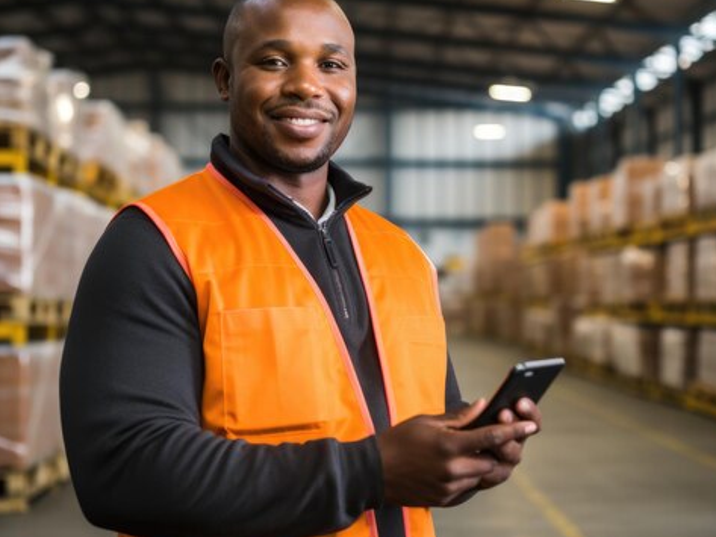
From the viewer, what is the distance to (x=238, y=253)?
162 cm

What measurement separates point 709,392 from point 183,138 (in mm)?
21620

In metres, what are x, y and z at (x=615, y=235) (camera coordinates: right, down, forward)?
(3.24, -0.42, 13.92)

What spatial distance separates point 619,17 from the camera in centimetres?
2019

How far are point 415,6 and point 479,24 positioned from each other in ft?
7.79

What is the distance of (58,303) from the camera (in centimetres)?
680

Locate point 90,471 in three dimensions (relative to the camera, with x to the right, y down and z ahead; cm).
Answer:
(-36, 28, 151)

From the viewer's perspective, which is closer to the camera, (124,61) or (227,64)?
(227,64)

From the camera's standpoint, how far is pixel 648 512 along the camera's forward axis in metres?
6.27

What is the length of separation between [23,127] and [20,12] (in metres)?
19.0

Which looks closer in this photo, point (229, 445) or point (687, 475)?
point (229, 445)

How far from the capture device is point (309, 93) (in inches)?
65.8

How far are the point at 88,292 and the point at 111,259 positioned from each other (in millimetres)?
56

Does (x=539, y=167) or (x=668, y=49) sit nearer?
(x=668, y=49)

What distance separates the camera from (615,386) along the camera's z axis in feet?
45.3

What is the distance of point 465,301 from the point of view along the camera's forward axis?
28.1 metres

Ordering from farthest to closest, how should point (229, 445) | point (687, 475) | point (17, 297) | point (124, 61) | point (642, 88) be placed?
1. point (124, 61)
2. point (642, 88)
3. point (687, 475)
4. point (17, 297)
5. point (229, 445)

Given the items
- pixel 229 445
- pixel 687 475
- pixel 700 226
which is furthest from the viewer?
pixel 700 226

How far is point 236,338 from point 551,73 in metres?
24.2

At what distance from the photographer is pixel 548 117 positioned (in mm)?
27864

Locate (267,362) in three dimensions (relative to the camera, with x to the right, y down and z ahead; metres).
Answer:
(-0.13, 0.13, 1.57)

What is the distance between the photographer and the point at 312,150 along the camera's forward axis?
1725mm

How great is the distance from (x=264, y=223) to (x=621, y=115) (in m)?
26.8
